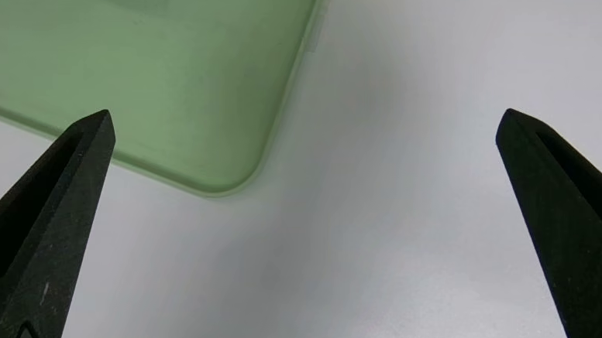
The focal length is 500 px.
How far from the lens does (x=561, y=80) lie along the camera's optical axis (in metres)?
0.299

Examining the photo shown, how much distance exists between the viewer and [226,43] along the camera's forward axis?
33.0 cm

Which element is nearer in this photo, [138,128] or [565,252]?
[565,252]

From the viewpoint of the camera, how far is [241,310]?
31.6 centimetres

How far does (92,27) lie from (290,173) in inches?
7.08

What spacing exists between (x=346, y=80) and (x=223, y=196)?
107 mm

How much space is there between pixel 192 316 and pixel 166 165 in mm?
100

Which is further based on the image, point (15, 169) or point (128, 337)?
point (15, 169)

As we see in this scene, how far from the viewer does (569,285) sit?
91 millimetres

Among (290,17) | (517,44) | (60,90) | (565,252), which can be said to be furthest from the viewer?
(60,90)

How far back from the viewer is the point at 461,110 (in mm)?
306

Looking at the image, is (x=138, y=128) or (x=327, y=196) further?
(x=138, y=128)

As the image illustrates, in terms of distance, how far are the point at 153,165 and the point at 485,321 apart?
22.4 cm

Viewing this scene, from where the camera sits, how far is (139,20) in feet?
1.119

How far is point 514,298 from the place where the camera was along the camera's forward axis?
0.293 m

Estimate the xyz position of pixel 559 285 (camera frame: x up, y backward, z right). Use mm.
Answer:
(-21, -95, 46)

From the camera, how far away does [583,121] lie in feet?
0.968

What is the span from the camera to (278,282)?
0.314 metres

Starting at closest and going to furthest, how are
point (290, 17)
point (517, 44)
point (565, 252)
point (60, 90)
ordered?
point (565, 252), point (517, 44), point (290, 17), point (60, 90)

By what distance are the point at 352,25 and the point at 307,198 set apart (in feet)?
0.371

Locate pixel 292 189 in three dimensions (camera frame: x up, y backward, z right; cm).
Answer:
(-1.2, -31.7, -0.6)

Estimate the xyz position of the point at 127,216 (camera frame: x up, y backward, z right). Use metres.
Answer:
(-0.032, -0.333, -0.118)

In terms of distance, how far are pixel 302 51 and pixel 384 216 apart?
0.379 ft
